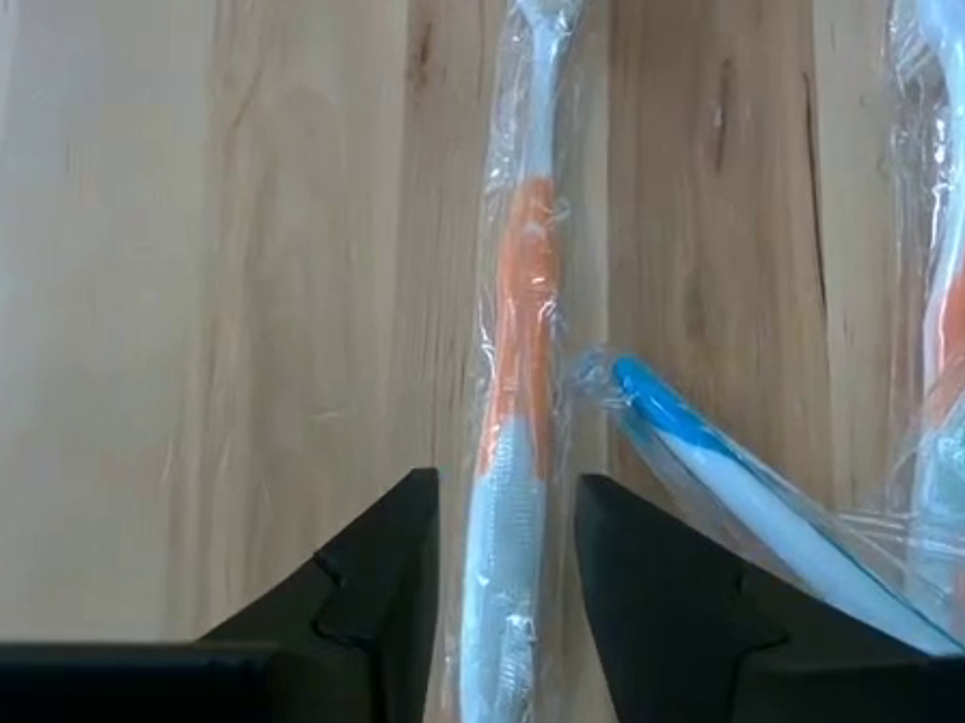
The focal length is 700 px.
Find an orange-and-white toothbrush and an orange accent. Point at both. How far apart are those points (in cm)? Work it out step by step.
Orange-and-white toothbrush: at (504, 540), depth ≈ 12.9 cm
Orange accent: at (527, 260), depth ≈ 14.2 cm
Difference in the image plane ≈ 5.4 cm
Depth difference = 14.2 - 12.9 = 1.3 cm
Total distance = sqrt(difference in the image plane^2 + depth difference^2) = sqrt(5.4^2 + 1.3^2) = 5.6 cm
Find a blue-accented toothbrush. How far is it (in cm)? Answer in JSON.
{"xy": [696, 443], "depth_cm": 12.9}
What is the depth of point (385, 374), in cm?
14.4
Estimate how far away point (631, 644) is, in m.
0.08
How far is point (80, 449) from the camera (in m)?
0.14
